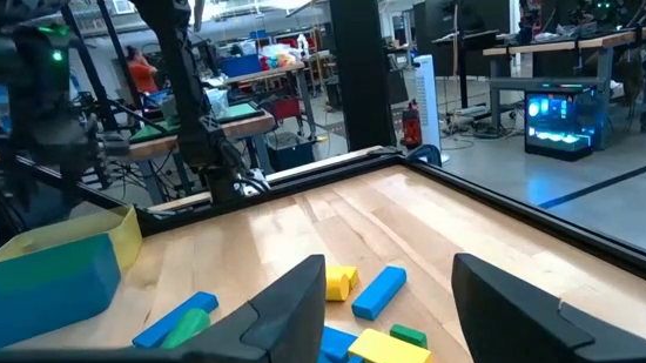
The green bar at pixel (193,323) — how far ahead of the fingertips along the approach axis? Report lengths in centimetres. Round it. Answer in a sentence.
The remaining forward travel before the fingers are even with the green bar at pixel (193,323) is 23 cm.
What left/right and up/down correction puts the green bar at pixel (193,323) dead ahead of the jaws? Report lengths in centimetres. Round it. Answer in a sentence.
Relative to where the gripper currently aims, the green bar at pixel (193,323) lies 17 cm to the left and 19 cm down.
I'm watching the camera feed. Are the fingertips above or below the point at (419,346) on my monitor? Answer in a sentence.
The fingertips appear above the point at (419,346) in the photo.
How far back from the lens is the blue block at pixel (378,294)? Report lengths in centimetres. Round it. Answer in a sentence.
The distance between the camera and the blue block at pixel (378,294) comes out to 39 cm.
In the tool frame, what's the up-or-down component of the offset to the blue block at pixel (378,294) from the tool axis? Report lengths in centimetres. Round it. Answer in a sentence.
In the eye-in-hand camera, the up/down gap between the gripper's aim and the blue block at pixel (378,294) is 16 cm down.
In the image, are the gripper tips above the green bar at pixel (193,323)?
Yes.
